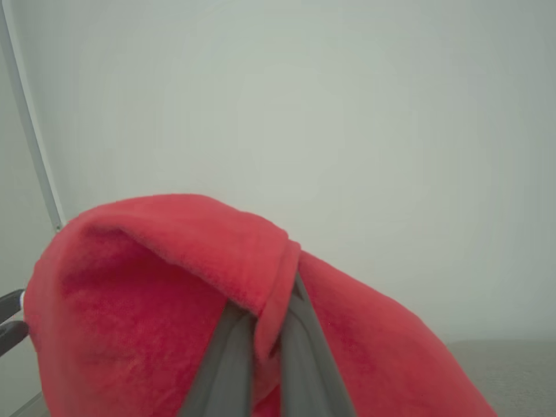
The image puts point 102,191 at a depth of 77.7 cm.
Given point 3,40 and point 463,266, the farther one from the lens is point 3,40.
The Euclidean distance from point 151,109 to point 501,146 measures 70.9 cm.
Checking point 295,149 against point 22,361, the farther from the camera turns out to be point 22,361.
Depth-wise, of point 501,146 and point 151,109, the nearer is point 501,146.
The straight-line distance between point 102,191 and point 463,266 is 90.1 cm.
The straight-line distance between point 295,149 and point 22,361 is 91.9 cm.
